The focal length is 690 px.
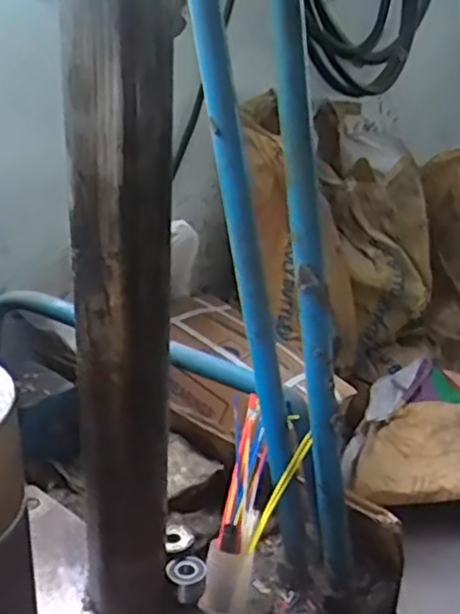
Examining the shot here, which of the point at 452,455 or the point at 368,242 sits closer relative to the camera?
the point at 452,455

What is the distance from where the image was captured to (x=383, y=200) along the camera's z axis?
4.969ft

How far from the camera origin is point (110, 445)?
1.640 feet

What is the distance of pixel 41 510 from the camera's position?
2.305 ft

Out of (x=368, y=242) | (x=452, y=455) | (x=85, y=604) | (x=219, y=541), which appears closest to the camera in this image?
(x=85, y=604)

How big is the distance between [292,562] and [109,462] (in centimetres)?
29.3

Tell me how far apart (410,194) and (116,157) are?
3.919 feet

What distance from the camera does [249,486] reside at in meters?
0.668

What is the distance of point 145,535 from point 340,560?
0.223m

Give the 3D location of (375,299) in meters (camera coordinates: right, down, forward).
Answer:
(0.333, -0.015, 1.561)

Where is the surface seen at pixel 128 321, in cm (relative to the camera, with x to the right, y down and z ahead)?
(-6.6, 1.0, 46.1)

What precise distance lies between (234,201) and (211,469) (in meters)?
0.370

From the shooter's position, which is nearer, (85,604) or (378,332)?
(85,604)

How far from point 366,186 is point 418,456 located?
58.6 centimetres

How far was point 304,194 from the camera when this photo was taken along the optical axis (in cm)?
54.9

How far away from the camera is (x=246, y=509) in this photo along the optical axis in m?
0.667

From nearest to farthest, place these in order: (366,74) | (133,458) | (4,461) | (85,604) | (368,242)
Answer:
(4,461) → (133,458) → (85,604) → (368,242) → (366,74)

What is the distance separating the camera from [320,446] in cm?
61.9

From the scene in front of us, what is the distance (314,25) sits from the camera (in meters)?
1.576

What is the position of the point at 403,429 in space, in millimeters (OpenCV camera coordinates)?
(374, 263, 1444)

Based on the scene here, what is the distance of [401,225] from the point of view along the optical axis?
5.061ft

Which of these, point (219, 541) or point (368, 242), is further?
point (368, 242)

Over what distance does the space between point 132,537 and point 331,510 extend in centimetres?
20.5
